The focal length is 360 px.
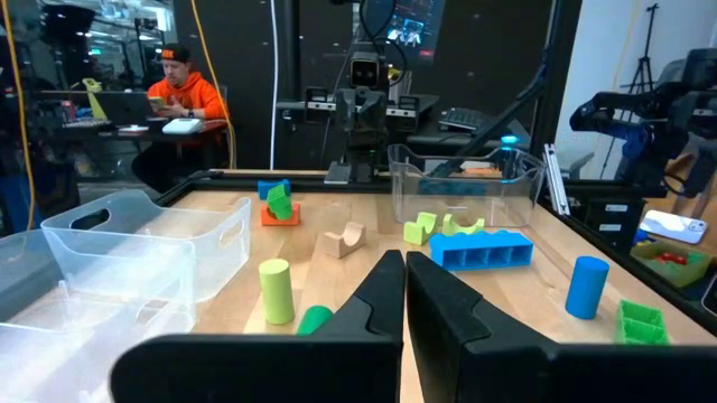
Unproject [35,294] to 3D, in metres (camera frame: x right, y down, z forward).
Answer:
(-0.358, 0.098, 0.394)

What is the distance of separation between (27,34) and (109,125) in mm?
988

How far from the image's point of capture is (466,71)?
2148mm

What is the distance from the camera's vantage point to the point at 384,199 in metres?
0.73

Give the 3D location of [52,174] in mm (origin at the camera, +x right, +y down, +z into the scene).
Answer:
(-2081, -210, 2408)

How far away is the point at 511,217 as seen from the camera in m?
0.61

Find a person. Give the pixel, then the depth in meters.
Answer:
(180, 90), 2.207 meters

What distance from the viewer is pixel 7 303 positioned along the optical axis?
0.37m

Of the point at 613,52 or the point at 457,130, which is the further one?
the point at 613,52

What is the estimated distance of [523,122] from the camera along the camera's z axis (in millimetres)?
817

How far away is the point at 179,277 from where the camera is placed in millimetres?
346

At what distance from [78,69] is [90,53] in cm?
15.7

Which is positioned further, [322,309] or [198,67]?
[198,67]

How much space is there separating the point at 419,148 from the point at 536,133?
0.34 m

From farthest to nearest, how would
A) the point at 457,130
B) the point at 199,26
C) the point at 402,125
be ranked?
the point at 199,26, the point at 457,130, the point at 402,125

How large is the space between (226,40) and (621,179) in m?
2.14

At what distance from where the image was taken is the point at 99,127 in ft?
7.36

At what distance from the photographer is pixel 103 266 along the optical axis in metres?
0.39
